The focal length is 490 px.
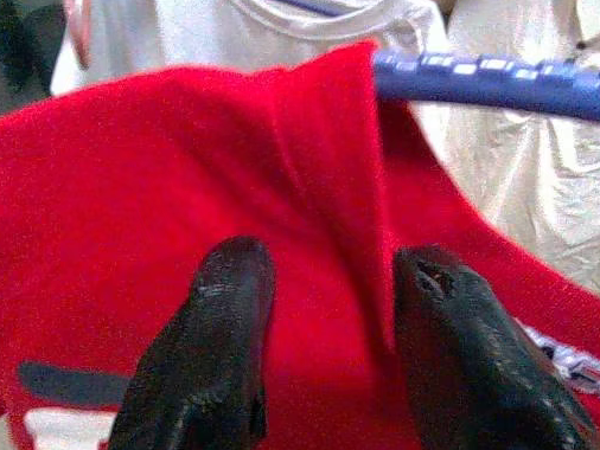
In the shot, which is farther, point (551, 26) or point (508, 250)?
point (551, 26)

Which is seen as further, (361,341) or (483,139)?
(483,139)

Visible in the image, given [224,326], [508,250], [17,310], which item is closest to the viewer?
[224,326]

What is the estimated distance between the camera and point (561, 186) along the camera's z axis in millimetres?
648

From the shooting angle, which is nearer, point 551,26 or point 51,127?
point 51,127

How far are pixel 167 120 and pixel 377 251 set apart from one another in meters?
0.05

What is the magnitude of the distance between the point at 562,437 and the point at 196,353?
46mm

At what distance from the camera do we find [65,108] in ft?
0.32

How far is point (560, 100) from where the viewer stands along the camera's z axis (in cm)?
7.6

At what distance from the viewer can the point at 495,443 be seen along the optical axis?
0.199ft

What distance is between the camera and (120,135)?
10.0cm

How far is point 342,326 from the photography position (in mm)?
101

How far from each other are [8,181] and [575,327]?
12.7 centimetres

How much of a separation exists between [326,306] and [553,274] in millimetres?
45

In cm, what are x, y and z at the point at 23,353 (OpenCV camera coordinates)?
(-7.8, 3.6, 13.2)

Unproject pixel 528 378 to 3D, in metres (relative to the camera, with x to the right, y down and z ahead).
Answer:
(0.029, 0.020, 0.061)

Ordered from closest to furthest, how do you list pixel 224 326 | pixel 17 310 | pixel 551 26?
pixel 224 326, pixel 17 310, pixel 551 26

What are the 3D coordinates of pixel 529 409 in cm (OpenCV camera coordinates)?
(2.8, 2.3, 5.9)

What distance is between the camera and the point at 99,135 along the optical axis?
0.330 ft

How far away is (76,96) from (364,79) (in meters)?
0.06

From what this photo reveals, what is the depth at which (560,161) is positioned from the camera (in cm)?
63.0

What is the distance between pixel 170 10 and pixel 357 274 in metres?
0.43

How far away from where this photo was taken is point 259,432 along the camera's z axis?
0.222ft
